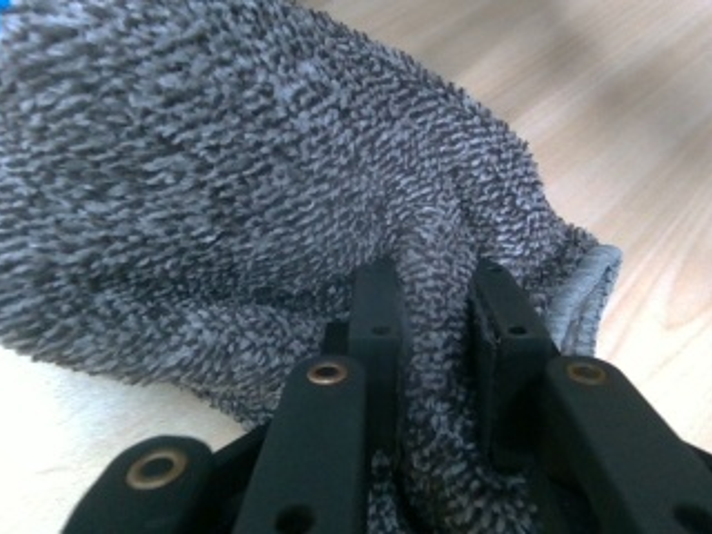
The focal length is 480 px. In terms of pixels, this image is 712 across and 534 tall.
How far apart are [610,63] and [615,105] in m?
0.02

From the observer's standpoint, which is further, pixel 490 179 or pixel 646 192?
pixel 646 192

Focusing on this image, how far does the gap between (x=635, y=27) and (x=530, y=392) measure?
0.557 ft

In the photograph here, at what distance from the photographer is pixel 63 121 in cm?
7.4

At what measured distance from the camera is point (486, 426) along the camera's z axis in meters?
0.08

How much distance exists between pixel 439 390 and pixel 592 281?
44mm

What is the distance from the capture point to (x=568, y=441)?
6.0cm

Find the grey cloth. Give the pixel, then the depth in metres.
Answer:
[212,190], 0.083 metres

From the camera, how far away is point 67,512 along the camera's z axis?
9.8 centimetres

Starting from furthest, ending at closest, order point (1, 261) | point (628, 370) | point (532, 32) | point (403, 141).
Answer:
point (532, 32) > point (628, 370) > point (403, 141) > point (1, 261)

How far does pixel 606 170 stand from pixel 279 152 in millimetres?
119

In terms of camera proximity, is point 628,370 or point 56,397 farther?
point 628,370

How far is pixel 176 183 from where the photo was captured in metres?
0.08

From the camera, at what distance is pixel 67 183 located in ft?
0.25

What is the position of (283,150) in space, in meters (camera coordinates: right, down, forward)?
(-0.012, -0.020, 0.085)

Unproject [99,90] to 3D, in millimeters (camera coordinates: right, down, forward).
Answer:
(-39, -27, 75)

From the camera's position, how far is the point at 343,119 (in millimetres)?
89

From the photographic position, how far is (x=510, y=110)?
15.1 cm
